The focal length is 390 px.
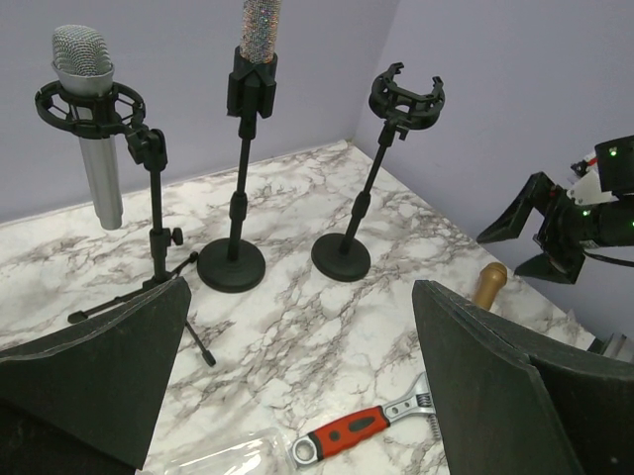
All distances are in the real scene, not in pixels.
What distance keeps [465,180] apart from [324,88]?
14.91 inches

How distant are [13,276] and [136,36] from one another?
0.381m

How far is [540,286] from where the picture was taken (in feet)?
2.682

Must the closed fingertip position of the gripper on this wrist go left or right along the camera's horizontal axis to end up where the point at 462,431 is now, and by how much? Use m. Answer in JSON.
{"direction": "right", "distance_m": 0.044}

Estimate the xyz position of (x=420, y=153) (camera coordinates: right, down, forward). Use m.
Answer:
(0.243, -0.213, 0.932)

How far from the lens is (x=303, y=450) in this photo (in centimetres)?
45.8

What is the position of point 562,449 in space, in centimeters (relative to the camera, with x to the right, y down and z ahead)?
(4.1, 3.5, 6.5)

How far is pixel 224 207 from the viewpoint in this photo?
2.421ft

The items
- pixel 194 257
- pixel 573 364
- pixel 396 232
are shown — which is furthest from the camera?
pixel 396 232

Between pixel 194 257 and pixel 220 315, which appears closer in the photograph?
pixel 220 315

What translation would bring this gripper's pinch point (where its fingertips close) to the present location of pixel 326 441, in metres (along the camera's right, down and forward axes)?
(0.015, 0.221, 0.314)

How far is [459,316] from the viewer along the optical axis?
0.345ft

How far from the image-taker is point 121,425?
0.320 ft

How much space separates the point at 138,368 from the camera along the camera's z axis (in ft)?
0.350

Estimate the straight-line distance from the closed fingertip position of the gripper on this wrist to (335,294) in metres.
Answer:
0.505

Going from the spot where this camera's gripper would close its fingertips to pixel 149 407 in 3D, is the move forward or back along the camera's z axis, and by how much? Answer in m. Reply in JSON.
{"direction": "back", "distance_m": 0.036}

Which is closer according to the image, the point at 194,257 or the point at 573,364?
the point at 573,364

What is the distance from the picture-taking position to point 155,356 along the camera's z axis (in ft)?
0.387

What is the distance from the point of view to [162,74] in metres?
0.616

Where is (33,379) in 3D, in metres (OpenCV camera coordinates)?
(-0.050, 0.024, 0.067)

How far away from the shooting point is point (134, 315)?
0.105 m

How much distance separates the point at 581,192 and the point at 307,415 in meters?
0.479

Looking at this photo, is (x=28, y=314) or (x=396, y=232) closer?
(x=28, y=314)

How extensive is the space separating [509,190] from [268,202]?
49.9 centimetres

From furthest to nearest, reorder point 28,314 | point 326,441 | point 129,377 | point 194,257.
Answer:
point 194,257 > point 28,314 > point 326,441 > point 129,377

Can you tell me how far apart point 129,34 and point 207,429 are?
0.544 metres

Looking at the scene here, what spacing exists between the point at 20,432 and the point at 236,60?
1.454 feet
